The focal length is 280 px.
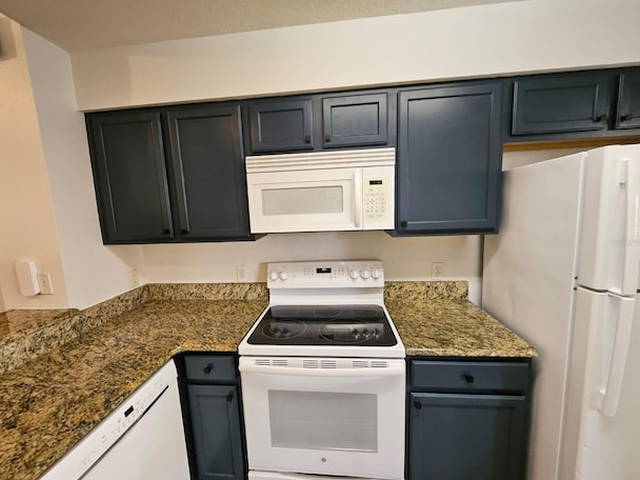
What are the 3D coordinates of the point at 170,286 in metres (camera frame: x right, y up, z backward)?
(-1.12, -0.35, -2.04)

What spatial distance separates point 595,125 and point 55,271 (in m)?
2.84

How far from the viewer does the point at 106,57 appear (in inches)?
59.9

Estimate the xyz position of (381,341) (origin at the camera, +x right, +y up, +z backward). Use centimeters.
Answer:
(30, -50, -136)

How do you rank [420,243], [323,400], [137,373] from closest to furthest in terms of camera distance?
[137,373]
[323,400]
[420,243]

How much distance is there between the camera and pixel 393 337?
4.56 feet

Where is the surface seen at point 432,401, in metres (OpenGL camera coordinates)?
(0.53, -0.77, -1.32)

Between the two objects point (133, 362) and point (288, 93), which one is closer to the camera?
point (133, 362)

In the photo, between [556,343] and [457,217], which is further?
[457,217]

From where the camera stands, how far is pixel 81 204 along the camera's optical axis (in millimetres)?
1557

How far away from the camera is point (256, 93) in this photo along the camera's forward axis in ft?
4.84

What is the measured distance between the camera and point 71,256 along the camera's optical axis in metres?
1.49

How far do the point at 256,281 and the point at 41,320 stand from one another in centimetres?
114

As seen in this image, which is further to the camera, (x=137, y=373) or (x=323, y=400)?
(x=323, y=400)

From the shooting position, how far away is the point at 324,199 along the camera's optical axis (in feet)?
4.97

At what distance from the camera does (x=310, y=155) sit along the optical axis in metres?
1.49

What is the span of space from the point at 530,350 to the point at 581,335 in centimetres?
26

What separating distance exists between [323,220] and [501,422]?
4.24ft

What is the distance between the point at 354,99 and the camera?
4.79 feet

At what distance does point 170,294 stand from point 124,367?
0.91 metres

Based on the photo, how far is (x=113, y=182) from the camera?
1634mm

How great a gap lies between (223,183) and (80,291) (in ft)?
3.32

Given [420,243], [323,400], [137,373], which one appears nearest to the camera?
[137,373]
